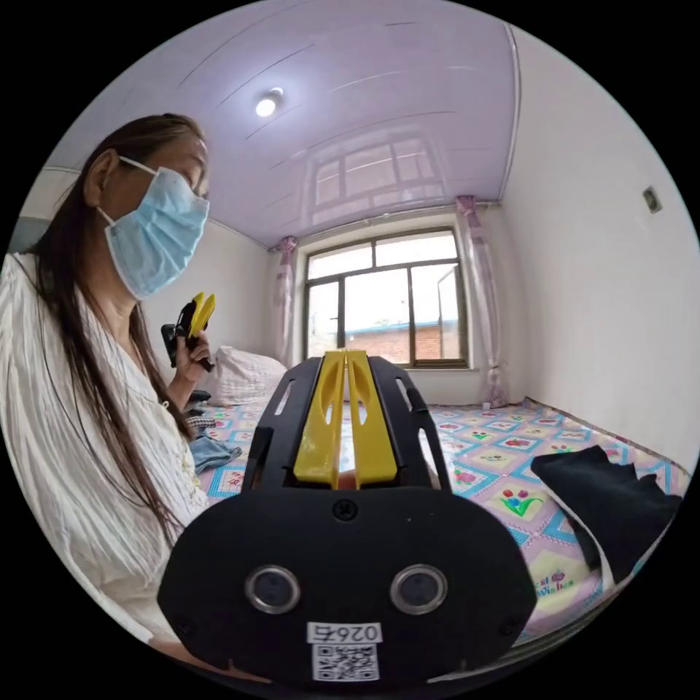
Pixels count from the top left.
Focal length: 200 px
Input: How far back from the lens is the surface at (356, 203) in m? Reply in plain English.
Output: The range from the camera to the surface at (356, 203) is 2.29m.
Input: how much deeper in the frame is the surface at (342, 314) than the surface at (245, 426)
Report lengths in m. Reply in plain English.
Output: The difference in camera distance, the surface at (342, 314) minus the surface at (245, 426), is 1.46m.
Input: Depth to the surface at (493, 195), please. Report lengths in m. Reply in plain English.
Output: The surface at (493, 195) lies at roughly 1.75m from the camera.
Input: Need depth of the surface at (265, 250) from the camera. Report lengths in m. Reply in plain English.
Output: The picture puts the surface at (265, 250) at a depth of 3.12m.
